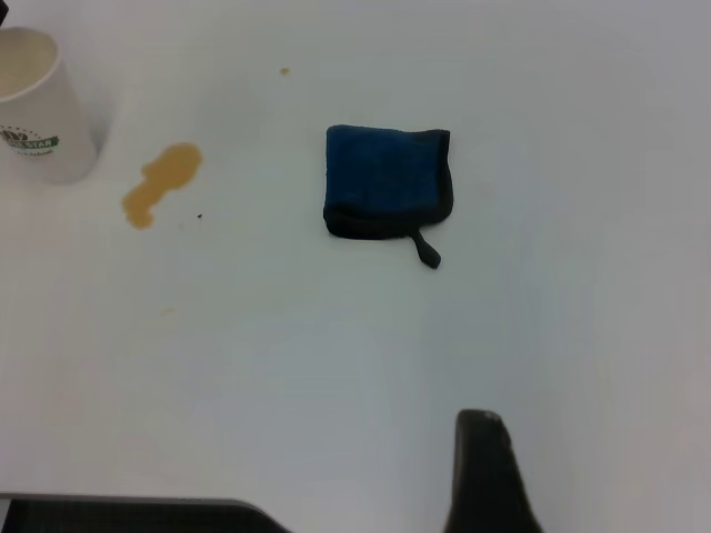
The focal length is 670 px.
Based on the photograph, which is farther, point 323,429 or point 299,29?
point 299,29

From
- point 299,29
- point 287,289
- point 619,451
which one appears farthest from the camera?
point 299,29

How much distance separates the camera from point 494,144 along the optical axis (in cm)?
62.2

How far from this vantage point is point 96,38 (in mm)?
730

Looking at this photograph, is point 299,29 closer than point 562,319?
No

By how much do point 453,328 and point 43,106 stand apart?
368mm

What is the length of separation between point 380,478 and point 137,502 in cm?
16.7

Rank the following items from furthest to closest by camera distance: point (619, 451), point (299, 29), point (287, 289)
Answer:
1. point (299, 29)
2. point (287, 289)
3. point (619, 451)

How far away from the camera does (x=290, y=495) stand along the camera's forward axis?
46.2cm

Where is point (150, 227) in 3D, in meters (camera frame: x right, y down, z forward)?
(-0.174, -0.039, 0.592)

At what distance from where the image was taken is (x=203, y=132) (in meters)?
0.649

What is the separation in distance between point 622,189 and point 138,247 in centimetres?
42.0

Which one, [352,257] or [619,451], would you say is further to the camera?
[352,257]

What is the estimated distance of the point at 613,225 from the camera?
1.865ft

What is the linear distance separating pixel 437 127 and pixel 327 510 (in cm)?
36.2

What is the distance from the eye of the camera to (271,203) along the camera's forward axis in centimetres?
59.8

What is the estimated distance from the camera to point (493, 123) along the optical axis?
63.7 cm

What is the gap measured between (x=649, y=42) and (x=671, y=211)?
213mm

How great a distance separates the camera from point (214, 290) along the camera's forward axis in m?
0.553

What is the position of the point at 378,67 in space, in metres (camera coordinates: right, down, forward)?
(0.029, -0.208, 0.685)

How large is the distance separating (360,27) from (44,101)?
1.099 ft

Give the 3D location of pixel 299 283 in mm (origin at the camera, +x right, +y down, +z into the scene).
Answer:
(-41, 9, 552)

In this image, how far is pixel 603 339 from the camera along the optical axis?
1.685 ft
